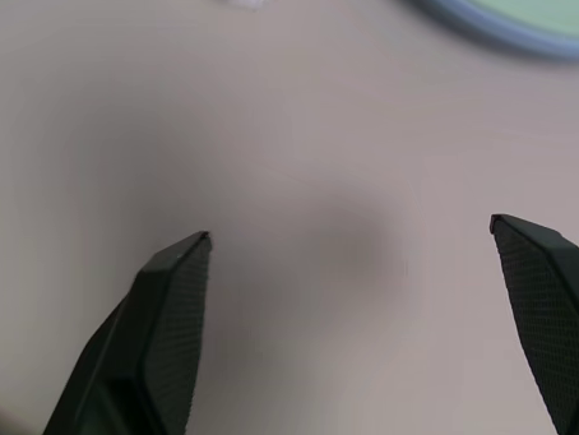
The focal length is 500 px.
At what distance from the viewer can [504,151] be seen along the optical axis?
201 mm

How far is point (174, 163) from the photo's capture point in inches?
7.90

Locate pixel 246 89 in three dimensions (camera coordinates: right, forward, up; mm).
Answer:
(-18, 210, 53)

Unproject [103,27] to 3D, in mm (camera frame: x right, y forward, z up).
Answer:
(-80, 220, 83)

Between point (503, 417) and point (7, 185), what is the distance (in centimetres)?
20.4

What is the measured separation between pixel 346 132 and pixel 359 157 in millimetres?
12

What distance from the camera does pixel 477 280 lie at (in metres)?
0.186

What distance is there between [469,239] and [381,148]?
5.0 cm

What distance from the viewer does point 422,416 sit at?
0.562 feet

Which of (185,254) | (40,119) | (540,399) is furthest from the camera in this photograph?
(40,119)

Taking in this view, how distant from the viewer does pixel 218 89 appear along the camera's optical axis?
211mm

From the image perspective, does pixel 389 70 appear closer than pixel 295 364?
No

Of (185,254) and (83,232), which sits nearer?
(185,254)

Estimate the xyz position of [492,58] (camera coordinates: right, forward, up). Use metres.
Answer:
(0.089, 0.214, 0.070)

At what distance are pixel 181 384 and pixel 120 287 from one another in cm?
9.5

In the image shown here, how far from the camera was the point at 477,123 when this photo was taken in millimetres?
205

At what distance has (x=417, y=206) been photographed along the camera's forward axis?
195mm

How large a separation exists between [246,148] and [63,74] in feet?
0.279

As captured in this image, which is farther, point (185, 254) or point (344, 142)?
point (344, 142)

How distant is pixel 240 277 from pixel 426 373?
75mm

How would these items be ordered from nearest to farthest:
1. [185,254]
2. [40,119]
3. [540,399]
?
[185,254]
[540,399]
[40,119]

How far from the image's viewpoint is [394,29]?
0.718 ft

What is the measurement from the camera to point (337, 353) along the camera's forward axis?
178 millimetres
